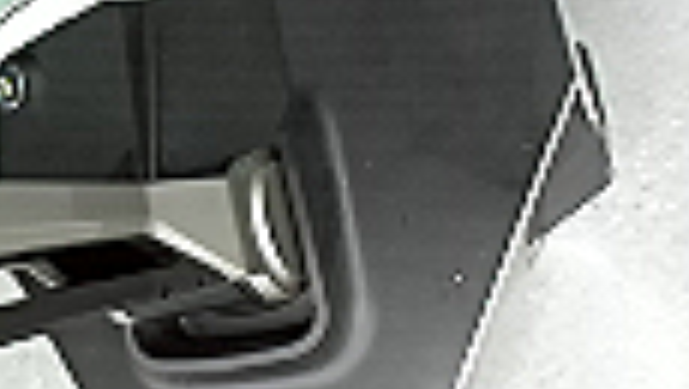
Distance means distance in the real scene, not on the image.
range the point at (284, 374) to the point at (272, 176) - 15.9 centimeters.
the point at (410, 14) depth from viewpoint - 43.6 centimeters.
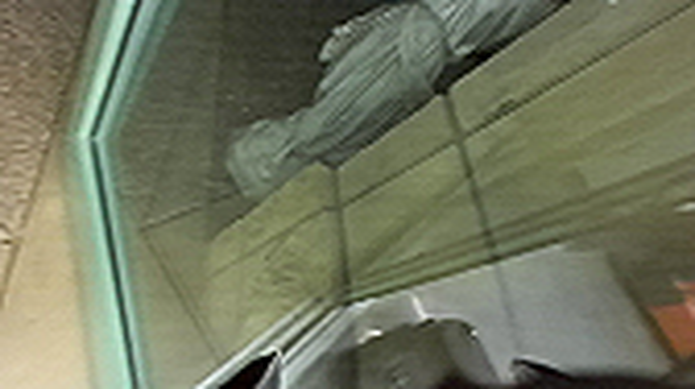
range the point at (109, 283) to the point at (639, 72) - 112.1 centimeters.
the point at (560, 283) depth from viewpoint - 24.8 centimeters.
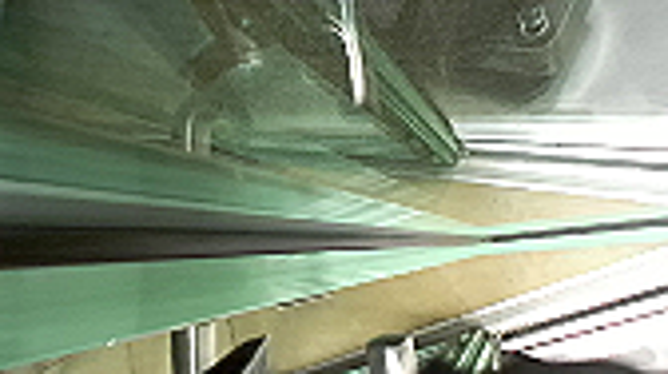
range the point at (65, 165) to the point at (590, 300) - 112.3 centimeters.
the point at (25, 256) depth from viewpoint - 7.5 centimeters.
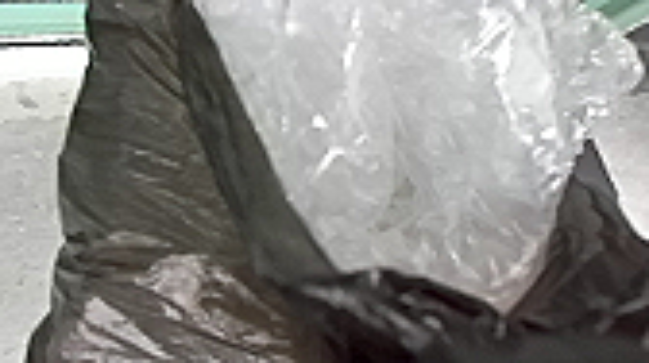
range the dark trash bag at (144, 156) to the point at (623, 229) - 19.7 centimeters.
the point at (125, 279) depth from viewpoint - 13.7 centimeters.
